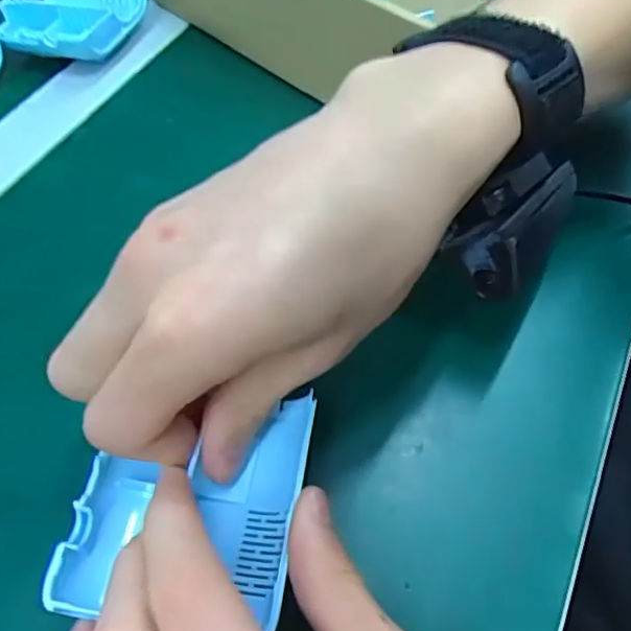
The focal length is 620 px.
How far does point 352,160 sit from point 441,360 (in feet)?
0.366

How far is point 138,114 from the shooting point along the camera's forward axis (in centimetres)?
33.7

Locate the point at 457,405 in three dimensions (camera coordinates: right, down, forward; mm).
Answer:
(57, 36, 247)

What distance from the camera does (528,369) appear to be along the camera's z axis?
25.8 centimetres

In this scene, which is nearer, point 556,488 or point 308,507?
point 308,507

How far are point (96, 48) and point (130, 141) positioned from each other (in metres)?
0.062

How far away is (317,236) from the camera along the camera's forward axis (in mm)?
162

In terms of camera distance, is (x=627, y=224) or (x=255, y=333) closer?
(x=255, y=333)

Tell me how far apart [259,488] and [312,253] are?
0.311 ft

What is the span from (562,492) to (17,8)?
15.47 inches

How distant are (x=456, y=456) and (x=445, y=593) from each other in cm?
4.9

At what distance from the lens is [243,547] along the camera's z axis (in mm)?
206

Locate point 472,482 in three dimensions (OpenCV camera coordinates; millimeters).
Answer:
(59, 62, 232)

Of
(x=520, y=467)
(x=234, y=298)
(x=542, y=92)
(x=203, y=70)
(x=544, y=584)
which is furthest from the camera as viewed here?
(x=203, y=70)

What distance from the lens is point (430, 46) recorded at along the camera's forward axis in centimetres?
20.3

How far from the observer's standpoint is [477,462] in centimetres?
23.6

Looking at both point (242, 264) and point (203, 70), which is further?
point (203, 70)

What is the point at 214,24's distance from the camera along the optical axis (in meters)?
0.367

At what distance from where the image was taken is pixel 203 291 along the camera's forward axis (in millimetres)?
158

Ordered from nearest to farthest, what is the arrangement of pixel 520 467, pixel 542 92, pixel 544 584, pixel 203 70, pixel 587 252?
pixel 542 92
pixel 544 584
pixel 520 467
pixel 587 252
pixel 203 70

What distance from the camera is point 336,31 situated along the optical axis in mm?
356

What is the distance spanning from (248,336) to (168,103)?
9.08 inches

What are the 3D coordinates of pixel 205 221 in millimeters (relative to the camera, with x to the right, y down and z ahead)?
(-30, -25, 168)
